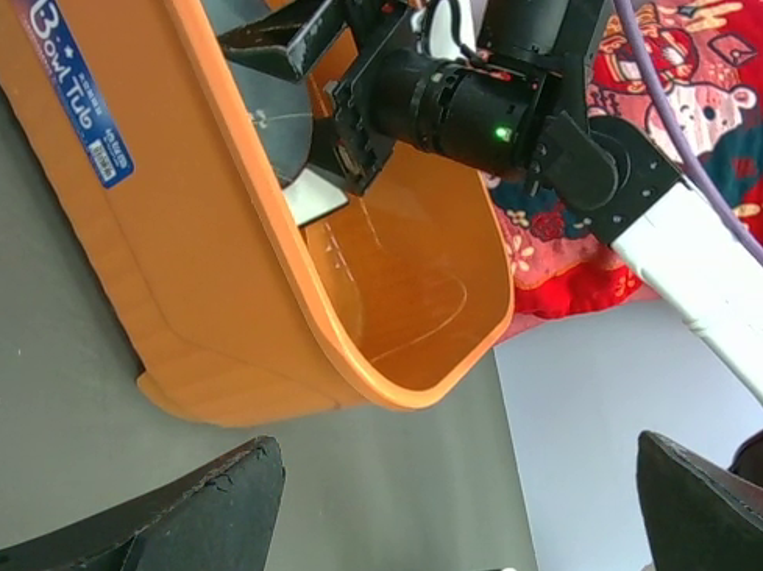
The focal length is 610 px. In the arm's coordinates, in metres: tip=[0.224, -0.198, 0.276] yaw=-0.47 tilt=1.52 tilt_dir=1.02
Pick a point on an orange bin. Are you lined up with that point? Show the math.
Orange bin: pixel (259, 320)
Spot straight below the gripper: left of the picture
Offset right in the picture ≈ 0.031 m
Offset up in the picture ≈ 0.112 m
Picture right, in the arm's axes = (cos(yaw), sin(yaw)) = (cos(-0.47), sin(-0.47)) = (0.892, -0.453)
Picture up, in the arm's axes = (-sin(yaw), cos(yaw)) = (0.453, 0.892)
Move = offset right × picture right + offset up × picture up = 0.031 × (0.892, -0.453) + 0.112 × (0.453, 0.892) = (0.078, 0.086) m
Target = tip + move = (0.224, -0.198) + (0.078, 0.086) = (0.302, -0.112) m
Length of the move = √(0.078² + 0.086²) = 0.116 m
Lined up (within 0.02 m)? 0.116 ≥ 0.02, so no
